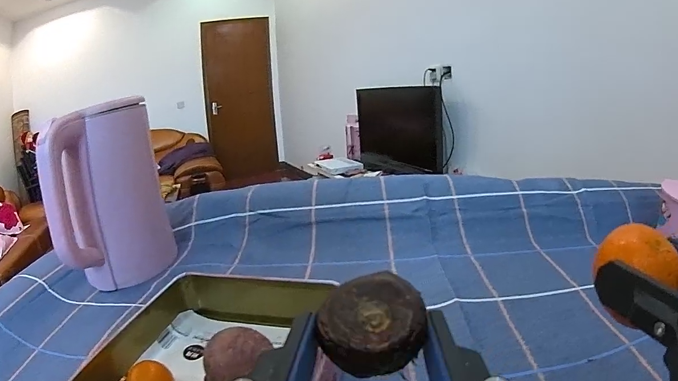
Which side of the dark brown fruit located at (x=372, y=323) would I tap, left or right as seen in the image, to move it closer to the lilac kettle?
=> Right.
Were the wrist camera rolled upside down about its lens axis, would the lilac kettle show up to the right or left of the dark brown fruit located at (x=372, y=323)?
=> Right.
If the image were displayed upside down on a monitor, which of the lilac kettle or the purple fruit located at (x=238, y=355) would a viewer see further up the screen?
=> The purple fruit.
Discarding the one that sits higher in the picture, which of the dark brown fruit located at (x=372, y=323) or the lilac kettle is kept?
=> The dark brown fruit.
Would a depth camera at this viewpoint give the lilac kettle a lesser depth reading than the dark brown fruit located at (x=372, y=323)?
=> No.
